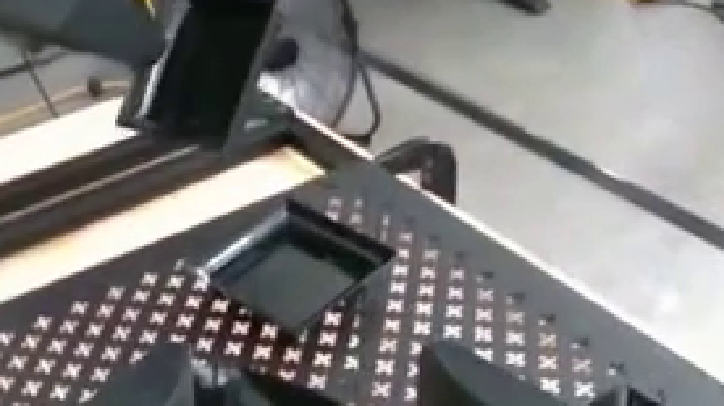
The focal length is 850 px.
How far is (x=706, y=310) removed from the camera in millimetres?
1923

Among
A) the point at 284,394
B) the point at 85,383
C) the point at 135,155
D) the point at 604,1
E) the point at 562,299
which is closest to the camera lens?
the point at 284,394

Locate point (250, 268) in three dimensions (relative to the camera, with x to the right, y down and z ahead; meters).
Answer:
(-0.048, 0.028, 0.356)

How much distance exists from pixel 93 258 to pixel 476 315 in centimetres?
36.2

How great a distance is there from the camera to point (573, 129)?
8.464ft

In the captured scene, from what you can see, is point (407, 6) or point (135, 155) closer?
point (135, 155)

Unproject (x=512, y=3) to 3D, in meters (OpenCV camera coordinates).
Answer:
(0.562, -0.763, 3.402)

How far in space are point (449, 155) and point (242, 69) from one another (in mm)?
396

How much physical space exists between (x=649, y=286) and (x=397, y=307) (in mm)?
1768

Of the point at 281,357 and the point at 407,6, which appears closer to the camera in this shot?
the point at 281,357

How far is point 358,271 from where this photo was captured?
353 mm

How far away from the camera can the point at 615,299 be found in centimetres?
195.1

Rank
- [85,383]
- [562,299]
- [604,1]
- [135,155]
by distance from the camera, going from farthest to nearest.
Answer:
[604,1], [135,155], [562,299], [85,383]

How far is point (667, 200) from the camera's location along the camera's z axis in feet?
7.458

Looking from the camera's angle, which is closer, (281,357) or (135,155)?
(281,357)

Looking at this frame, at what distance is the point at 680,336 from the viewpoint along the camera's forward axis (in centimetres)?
185.1

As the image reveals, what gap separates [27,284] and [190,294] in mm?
291

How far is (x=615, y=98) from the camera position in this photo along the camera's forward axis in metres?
2.748

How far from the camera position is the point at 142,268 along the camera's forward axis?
35.5 centimetres

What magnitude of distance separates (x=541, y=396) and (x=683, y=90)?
2870 millimetres

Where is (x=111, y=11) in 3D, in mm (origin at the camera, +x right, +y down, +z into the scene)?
(-93, -71, 308)

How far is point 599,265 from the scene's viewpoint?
2051 mm

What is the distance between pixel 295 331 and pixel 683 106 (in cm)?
258.2
